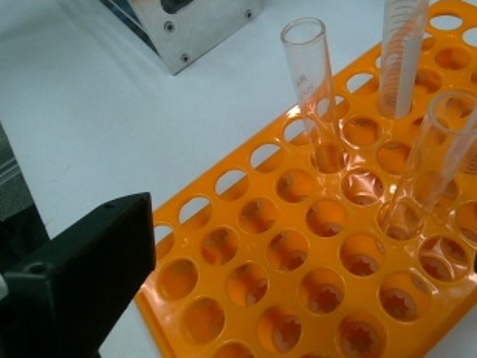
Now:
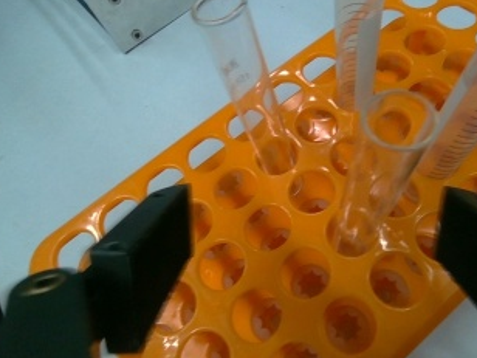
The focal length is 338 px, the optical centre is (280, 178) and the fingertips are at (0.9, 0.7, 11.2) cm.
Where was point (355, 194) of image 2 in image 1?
[412, 177]
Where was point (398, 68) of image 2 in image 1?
[428, 83]
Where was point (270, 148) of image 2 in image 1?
[325, 149]
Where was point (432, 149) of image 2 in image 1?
[468, 148]
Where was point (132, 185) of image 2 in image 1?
[202, 184]
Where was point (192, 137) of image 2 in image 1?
[252, 142]
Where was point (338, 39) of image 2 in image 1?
[383, 57]
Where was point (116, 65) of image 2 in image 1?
[166, 85]
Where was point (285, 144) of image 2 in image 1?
[337, 147]
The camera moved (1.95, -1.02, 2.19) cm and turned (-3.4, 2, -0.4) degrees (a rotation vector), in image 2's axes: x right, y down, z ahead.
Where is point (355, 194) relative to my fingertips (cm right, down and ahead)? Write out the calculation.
Same point in image 1: (412, 177)
Lens distortion: small
Corrected for the turn = (412, 177) rotated by (3.4, -2, 0.4) degrees = (399, 158)
Shift in x = 399 − 355 = 44 px
Pixels from centre = 399 − 280 = 119 px
Depth = (focal length × move right − pixels from centre × move ahead) / shift = (338 × 1.95 − 119 × 2.19) / 44 = (659.1 − 260.61) / 44 = 398.49 / 44 = 9.1 cm
Right of the camera = (x − centre x) × depth / focal length = (355 − 280) × 9.1 / 338 = 2.0 cm
Down from the camera = (y − centre y) × depth / focal length = (194 − 178) × 9.1 / 338 = 0.4 cm
Offset = (right, down, depth) − fingertips = (2.0, 0.4, 9.1) − (0.9, 0.7, 11.2) = (1.1, -0.3, -2.1) cm
Between the fingers? yes
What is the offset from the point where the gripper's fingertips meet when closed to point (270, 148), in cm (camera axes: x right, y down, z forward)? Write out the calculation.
Same point in image 1: (325, 149)
Lens distortion: small
Corrected for the turn = (325, 149) rotated by (3.4, -2, 0.4) degrees = (314, 129)
Shift in x = 314 − 270 = 44 px
Pixels from centre = 314 − 280 = 34 px
Depth = (focal length × move right − pixels from centre × move ahead) / shift = (338 × 1.95 − 34 × 2.19) / 44 = (659.1 − 74.46) / 44 = 584.64 / 44 = 13.3 cm
Right of the camera = (x − centre x) × depth / focal length = (270 − 280) × 13.3 / 338 = -0.4 cm
Down from the camera = (y − centre y) × depth / focal length = (148 − 178) × 13.3 / 338 = -1.2 cm
Offset = (right, down, depth) − fingertips = (-0.4, -1.2, 13.3) − (0.9, 0.7, 11.2) = (-1.3, -1.9, 2.1) cm
Between the fingers? no
